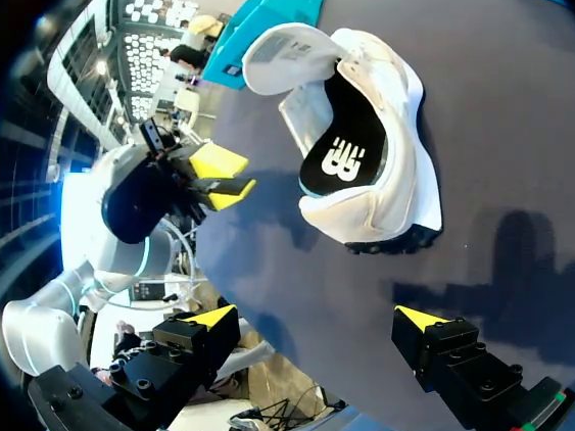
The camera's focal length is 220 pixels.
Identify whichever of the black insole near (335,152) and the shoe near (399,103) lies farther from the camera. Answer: the black insole
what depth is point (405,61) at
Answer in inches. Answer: ~7.4 in
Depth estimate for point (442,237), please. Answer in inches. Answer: ~6.2 in
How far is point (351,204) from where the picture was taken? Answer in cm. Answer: ~12.2 cm
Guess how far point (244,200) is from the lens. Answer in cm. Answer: ~47.5 cm
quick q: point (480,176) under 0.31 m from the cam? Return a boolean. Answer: true
